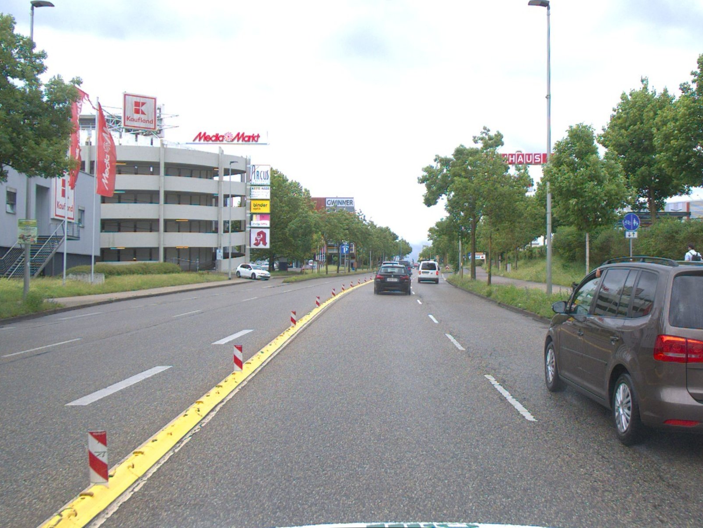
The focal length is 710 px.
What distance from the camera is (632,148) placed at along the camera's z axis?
152 ft

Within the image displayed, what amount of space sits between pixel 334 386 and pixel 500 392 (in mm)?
2072

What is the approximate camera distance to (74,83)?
2197cm

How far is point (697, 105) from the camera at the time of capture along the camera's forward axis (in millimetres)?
37377

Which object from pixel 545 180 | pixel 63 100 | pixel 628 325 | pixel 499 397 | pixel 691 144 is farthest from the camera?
pixel 691 144

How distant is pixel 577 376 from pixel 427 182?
41897 millimetres

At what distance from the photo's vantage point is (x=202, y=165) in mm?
79625

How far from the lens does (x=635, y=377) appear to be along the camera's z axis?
239 inches

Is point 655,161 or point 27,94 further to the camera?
point 655,161

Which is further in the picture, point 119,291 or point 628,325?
point 119,291

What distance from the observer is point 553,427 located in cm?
692

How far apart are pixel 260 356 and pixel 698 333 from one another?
726 cm

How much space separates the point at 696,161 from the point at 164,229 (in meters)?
54.5

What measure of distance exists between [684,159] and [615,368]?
36.2 m

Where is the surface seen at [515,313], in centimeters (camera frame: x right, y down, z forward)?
(547, 159, 2346)

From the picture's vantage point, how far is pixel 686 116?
37.5 meters

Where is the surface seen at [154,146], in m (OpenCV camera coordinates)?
(-22.09, -12.59, 80.71)

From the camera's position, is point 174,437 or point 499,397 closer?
point 174,437

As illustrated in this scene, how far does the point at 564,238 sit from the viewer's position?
189ft

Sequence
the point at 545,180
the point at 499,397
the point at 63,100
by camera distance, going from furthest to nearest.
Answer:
the point at 63,100 > the point at 545,180 > the point at 499,397

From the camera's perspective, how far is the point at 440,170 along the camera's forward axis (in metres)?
49.1

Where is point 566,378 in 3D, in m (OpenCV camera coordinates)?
(2.56, 1.29, 8.33)

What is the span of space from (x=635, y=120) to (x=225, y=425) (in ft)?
152
